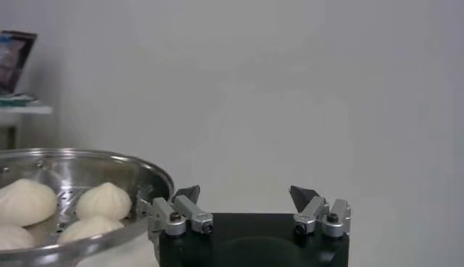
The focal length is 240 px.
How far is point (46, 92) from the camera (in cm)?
112.4
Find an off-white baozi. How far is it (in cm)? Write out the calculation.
Location: (27, 197)
Edges: (28, 180), (28, 225)
Span in pixels = 225 − 180 = 45 px
Actual span ≈ 6.5 cm
Depth = focal length × actual span / span in pixels = 240 × 6.5 / 45 = 34.7 cm
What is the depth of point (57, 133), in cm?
106.8
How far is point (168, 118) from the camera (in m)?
0.654
